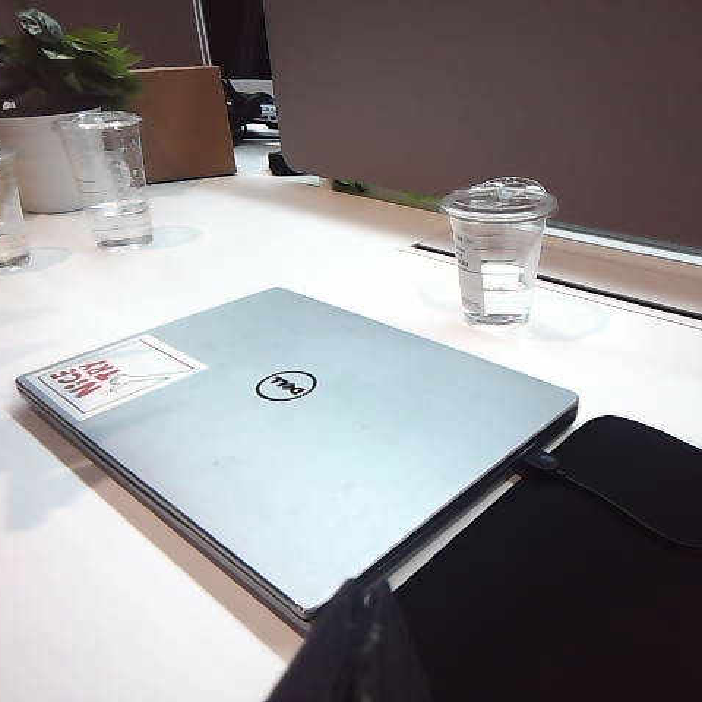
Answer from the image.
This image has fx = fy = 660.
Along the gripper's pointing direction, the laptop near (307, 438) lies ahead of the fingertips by 243mm.
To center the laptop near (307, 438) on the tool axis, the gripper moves 69mm left and 168mm down.
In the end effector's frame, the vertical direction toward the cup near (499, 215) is down.
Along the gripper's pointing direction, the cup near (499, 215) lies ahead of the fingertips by 430mm.
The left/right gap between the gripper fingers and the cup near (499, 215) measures 53mm right.
